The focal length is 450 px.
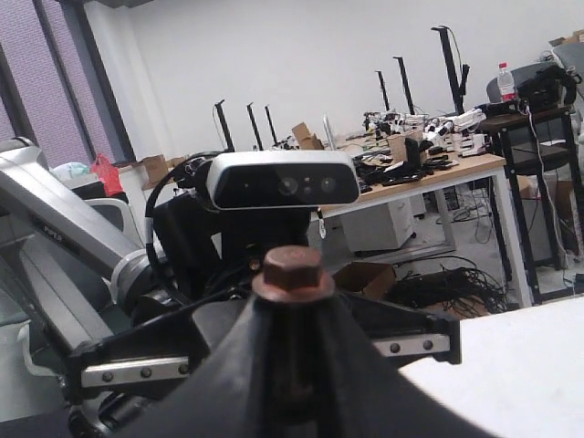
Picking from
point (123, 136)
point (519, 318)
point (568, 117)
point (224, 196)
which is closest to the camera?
point (224, 196)

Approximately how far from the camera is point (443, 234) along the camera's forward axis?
9.789ft

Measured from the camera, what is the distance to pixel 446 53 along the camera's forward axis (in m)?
1.868

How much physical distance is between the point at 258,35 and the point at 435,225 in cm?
218.0

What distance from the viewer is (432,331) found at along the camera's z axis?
0.194 metres

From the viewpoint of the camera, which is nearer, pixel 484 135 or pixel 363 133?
pixel 484 135

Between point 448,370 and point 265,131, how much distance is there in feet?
11.761

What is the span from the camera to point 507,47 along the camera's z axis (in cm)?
344.7

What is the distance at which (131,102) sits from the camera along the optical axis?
4.259 metres

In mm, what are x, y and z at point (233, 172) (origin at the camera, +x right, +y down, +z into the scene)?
(-28, -12, 204)

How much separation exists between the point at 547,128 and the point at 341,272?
1130 mm

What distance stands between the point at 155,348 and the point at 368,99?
3767mm

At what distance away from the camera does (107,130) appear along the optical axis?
4087mm

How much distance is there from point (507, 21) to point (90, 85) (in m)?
3.482

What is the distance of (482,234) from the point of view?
2.792 metres

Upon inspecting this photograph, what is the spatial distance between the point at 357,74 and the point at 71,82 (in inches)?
94.47

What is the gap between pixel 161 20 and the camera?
13.293 feet

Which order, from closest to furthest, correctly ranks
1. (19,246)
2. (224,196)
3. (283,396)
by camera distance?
(283,396)
(224,196)
(19,246)

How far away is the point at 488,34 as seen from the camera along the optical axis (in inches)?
136.31

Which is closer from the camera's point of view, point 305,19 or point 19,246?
point 19,246

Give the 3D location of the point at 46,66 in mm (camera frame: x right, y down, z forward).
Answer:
(-1941, -1041, 3545)

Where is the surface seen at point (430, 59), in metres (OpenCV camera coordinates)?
(1.099, -1.111, 3.600)
